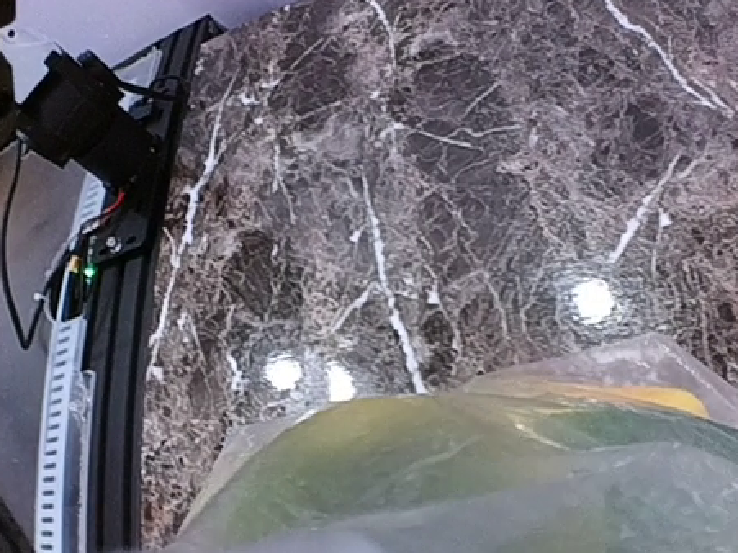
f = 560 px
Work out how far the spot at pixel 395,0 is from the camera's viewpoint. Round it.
0.46m
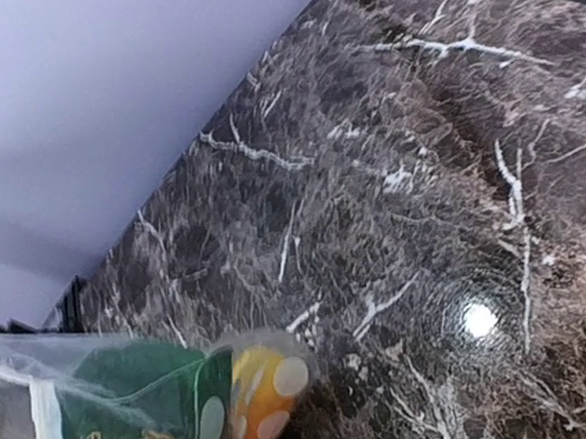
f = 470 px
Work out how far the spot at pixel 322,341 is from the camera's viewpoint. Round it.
0.37m
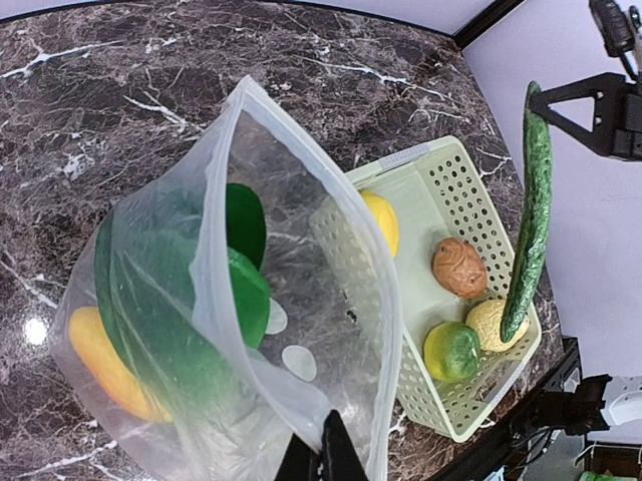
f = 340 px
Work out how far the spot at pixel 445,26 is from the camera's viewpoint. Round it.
0.62m
